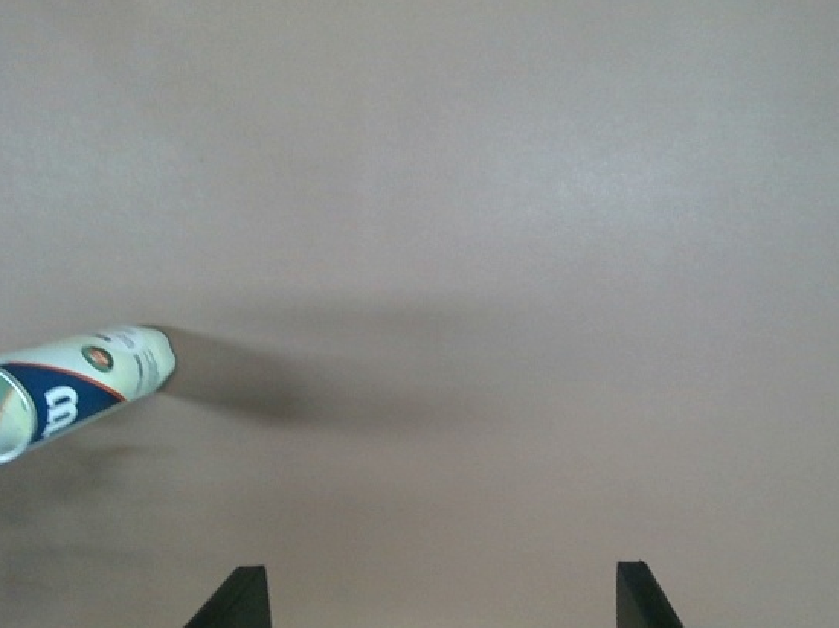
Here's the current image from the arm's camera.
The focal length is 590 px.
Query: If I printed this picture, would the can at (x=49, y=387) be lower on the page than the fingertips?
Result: no
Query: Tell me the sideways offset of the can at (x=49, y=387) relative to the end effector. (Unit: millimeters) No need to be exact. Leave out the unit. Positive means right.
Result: -312
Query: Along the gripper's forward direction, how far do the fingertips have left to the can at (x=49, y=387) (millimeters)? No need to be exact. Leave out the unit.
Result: 281
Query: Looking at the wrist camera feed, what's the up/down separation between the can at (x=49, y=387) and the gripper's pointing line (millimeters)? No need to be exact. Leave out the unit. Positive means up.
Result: 6
